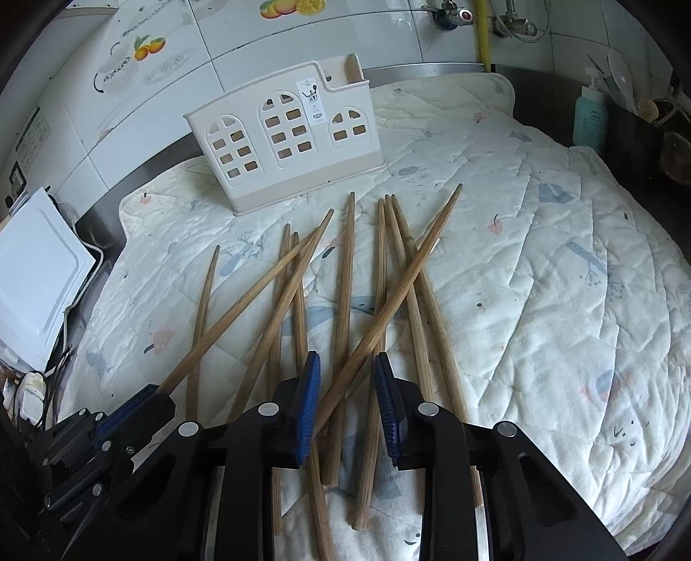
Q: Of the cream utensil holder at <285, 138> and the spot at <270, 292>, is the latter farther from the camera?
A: no
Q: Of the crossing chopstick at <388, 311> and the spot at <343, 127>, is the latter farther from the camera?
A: yes
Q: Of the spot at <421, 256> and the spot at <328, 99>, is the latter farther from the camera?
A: yes
